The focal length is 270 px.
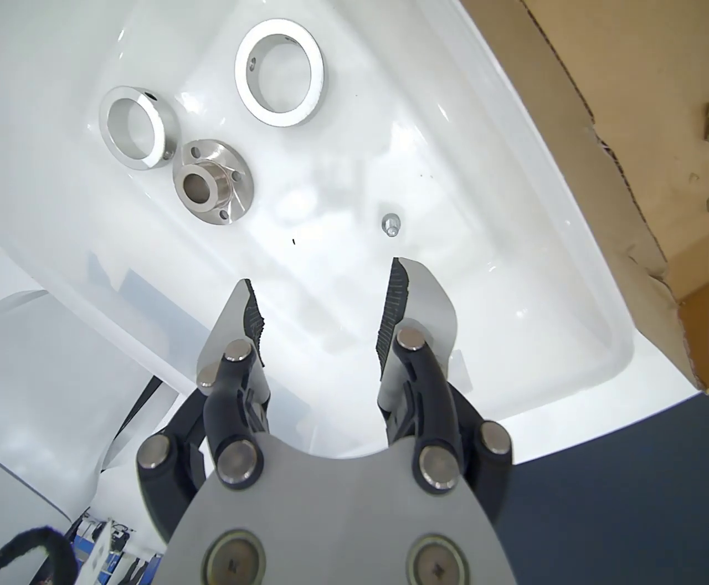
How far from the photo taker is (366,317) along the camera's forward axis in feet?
0.743

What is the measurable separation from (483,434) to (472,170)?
147 millimetres

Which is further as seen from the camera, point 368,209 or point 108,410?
point 108,410

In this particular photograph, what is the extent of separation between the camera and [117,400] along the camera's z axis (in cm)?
27.5

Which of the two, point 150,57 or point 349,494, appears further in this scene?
point 150,57

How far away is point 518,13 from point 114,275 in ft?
1.082

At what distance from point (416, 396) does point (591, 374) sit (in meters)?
0.090

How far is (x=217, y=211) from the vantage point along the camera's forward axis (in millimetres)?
187

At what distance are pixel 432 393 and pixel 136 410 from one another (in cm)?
37.0

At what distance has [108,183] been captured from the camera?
20.0 cm

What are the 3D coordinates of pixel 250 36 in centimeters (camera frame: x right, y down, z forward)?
(-4.6, -13.0, 13.2)

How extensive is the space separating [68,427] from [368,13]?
0.397m

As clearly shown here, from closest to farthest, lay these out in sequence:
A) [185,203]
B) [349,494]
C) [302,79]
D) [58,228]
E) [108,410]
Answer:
[349,494] < [302,79] < [185,203] < [58,228] < [108,410]

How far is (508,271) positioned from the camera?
184mm

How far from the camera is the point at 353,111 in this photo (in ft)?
0.500

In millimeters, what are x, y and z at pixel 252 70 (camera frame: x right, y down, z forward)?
(-49, -120, 144)

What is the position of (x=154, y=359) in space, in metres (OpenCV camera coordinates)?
(-0.104, 0.042, 0.148)

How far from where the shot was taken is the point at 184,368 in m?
0.159

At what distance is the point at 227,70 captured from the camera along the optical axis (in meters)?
0.152

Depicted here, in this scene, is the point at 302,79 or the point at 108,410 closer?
the point at 302,79

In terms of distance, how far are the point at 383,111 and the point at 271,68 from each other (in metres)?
0.069

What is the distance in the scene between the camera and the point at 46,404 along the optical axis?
0.747 feet

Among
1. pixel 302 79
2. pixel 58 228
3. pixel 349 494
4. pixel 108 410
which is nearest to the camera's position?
pixel 349 494
